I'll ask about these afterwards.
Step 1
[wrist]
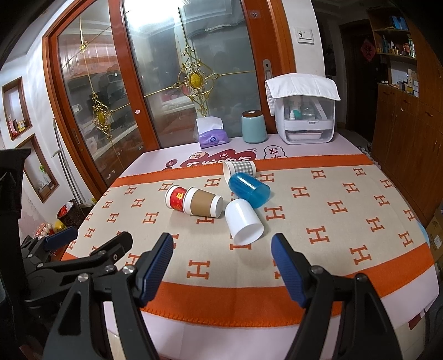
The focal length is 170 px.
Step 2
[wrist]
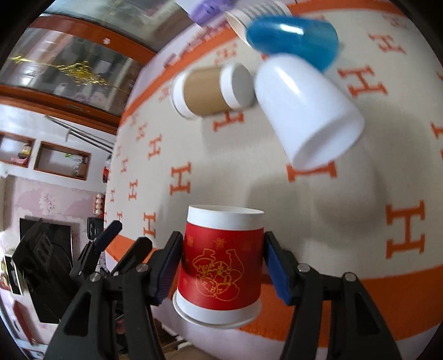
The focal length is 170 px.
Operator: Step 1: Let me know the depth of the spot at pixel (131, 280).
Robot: 7.2 centimeters from the camera.
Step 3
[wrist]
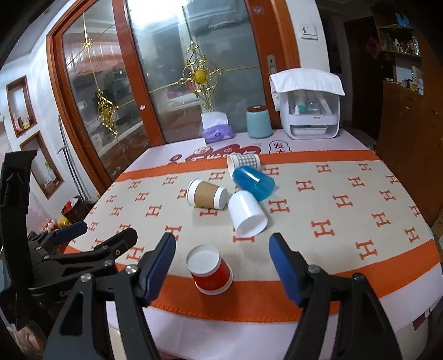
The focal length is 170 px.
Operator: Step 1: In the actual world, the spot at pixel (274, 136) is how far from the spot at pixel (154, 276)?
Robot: It's about 81.0 centimeters.
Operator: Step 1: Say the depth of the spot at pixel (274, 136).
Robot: Looks like 77.0 centimeters.
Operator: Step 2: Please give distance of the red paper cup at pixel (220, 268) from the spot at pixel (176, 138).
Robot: Approximately 23.0 centimeters.
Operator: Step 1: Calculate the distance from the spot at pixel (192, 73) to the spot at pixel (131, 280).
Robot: About 86.3 centimeters.
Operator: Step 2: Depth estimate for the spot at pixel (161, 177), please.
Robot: Roughly 27.1 centimeters.
